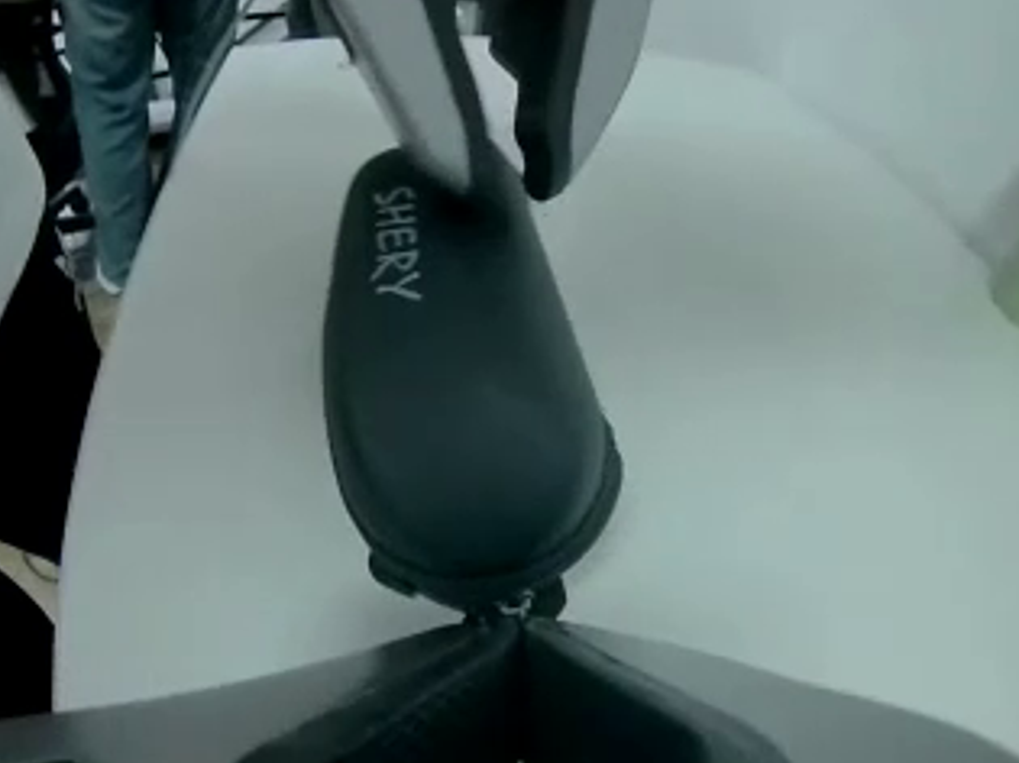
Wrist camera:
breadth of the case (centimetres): 6.9
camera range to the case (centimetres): 11.8
